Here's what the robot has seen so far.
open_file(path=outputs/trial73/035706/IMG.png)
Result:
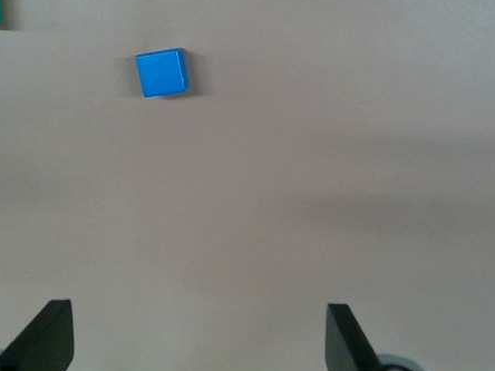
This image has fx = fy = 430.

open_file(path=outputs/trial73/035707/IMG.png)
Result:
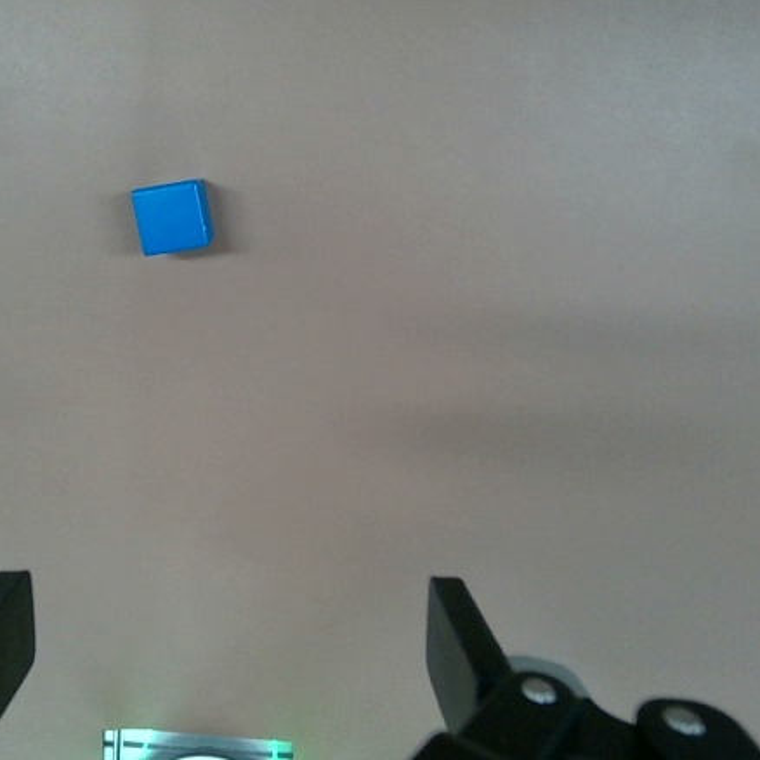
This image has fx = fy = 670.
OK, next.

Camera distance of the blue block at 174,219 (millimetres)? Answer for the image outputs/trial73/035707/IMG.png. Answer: 494 millimeters
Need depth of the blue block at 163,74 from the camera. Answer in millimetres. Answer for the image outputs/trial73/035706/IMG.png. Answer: 494 millimeters
